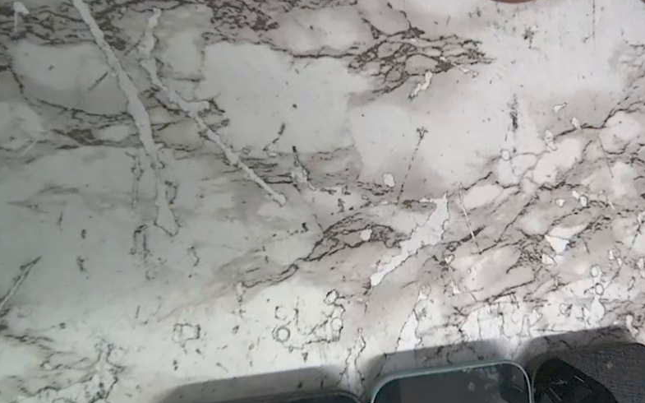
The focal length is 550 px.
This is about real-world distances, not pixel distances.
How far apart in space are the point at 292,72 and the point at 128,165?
0.068 meters

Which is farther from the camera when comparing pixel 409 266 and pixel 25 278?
pixel 409 266

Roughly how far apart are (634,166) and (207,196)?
20.8cm

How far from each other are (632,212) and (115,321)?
23.4cm

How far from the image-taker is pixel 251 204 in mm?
214

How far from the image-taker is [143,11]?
21.3cm

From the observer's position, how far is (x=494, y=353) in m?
0.232

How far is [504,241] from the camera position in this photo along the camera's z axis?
9.38 inches

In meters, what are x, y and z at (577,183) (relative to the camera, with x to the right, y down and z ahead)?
(0.125, -0.008, 0.251)

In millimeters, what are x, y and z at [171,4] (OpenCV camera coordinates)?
(-53, -68, 215)

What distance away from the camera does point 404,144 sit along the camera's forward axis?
23.2cm

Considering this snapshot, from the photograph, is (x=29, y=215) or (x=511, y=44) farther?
(x=511, y=44)

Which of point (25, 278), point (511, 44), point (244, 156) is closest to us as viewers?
point (25, 278)

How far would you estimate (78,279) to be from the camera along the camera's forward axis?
19.7 centimetres

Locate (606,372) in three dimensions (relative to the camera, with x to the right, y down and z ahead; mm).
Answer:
(131, 74, 234)

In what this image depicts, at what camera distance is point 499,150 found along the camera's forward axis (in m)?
0.243

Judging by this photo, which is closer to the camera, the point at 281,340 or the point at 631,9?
the point at 281,340

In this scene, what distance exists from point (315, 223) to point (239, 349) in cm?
5.1

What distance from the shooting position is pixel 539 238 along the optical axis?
9.56 inches

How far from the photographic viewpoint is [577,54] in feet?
0.854

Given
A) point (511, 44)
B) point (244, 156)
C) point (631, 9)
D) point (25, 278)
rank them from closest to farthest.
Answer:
point (25, 278) → point (244, 156) → point (511, 44) → point (631, 9)

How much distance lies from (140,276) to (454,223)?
0.405 feet

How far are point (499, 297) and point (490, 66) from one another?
9.9 centimetres
